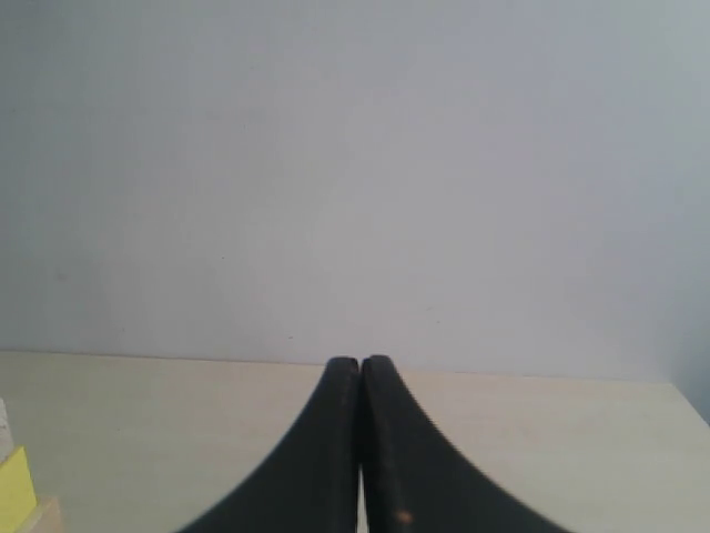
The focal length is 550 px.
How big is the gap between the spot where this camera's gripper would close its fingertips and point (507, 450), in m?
0.602

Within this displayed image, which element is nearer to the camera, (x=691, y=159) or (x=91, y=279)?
(x=691, y=159)

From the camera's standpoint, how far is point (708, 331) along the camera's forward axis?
0.770 meters

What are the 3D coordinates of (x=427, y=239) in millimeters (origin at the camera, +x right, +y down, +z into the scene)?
(102, -8, 752)

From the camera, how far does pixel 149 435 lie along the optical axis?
0.663 meters

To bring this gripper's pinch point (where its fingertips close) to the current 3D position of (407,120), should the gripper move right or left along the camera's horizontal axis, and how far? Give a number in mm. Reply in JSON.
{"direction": "right", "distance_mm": 67}

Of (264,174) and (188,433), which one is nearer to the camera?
(188,433)

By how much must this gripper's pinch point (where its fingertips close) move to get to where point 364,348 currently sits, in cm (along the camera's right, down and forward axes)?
(1.5, 12.0, 69.8)

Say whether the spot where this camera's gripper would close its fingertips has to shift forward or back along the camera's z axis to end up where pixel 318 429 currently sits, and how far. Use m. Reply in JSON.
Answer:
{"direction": "back", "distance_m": 0.035}

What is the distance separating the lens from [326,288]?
2.587ft

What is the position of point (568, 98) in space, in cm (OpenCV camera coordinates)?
(26.4, -18.0, 67.5)

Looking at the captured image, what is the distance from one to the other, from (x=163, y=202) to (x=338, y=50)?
31.5 cm

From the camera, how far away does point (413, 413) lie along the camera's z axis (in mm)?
90

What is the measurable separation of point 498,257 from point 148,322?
52.3 centimetres

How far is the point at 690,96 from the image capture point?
665 mm

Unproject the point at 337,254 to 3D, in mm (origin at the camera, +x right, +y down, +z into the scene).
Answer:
(-22, 13, 769)

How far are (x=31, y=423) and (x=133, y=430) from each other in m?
0.128

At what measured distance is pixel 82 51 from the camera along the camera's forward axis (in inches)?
27.35

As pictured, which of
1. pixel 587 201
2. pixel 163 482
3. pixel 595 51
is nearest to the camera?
pixel 163 482

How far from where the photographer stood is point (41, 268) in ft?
2.642

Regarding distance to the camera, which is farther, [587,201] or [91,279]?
[91,279]

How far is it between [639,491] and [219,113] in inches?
26.05

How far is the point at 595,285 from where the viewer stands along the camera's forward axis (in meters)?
0.759

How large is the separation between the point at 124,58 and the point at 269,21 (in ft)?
0.626

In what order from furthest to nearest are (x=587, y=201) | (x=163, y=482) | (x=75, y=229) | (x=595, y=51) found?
1. (x=75, y=229)
2. (x=587, y=201)
3. (x=595, y=51)
4. (x=163, y=482)

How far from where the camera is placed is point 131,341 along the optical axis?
839mm

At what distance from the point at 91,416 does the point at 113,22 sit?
491 mm
